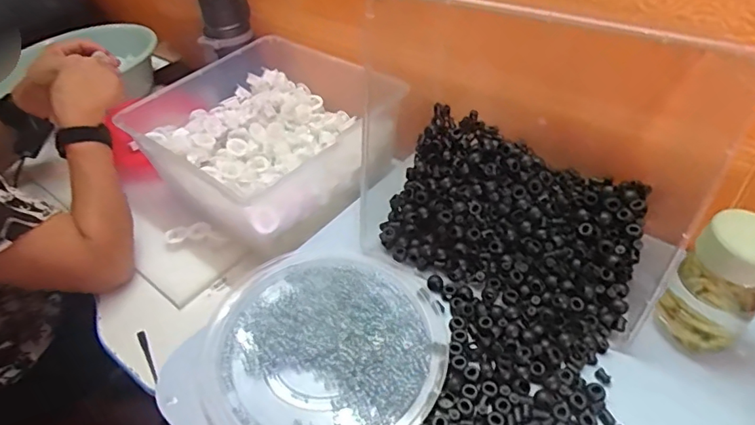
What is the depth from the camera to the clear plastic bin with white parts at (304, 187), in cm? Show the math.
Edges: (215, 223), (392, 76)
True size parallel to the image plane ≈ 34.3 cm
Apparent size = √((392 - 215)² + (223 - 76)²) = 230 px
Focal length ≈ 500 px
Depth = focal length × true size / apparent size = 500 × 34.3 / 230 = 74.6 cm
